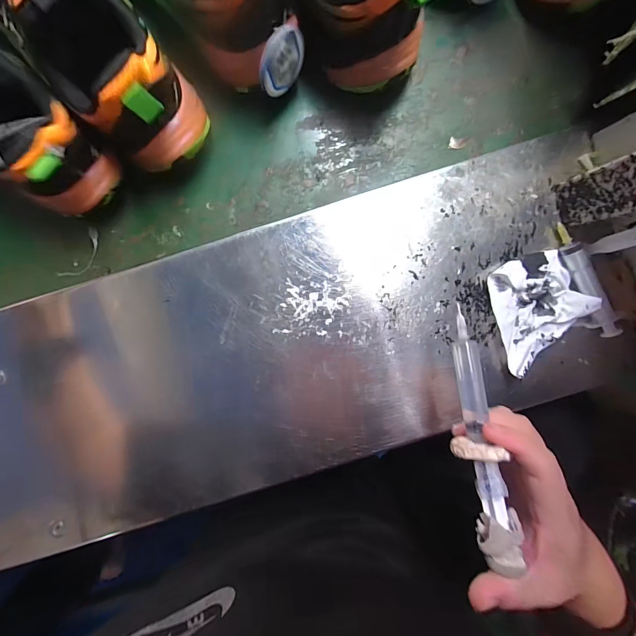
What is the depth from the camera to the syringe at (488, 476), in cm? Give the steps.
Edges: (459, 305), (495, 572)
True size parallel to the image plane: about 17.6 cm
Size in the image = sqrt((495 - 459)^2 + (572 - 305)^2) = 269 px
Focal length: about 340 px
Distance = focal length * true size / size in the image = 340 * 17.6 / 269 = 22.2 cm
